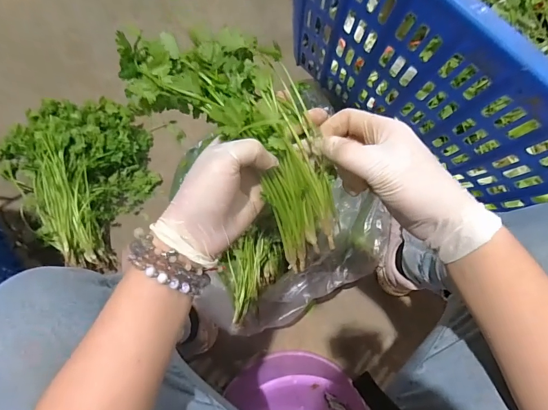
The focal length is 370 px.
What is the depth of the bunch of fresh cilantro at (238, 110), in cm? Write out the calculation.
Endpoints: (120, 32), (332, 246)
True span: about 27.5 cm
Span in the image = sqrt((332 - 120)^2 + (246 - 32)^2) = 301 px
Distance from the camera = focal length * true span / span in the image = 370 * 27.5 / 301 = 33.8 cm
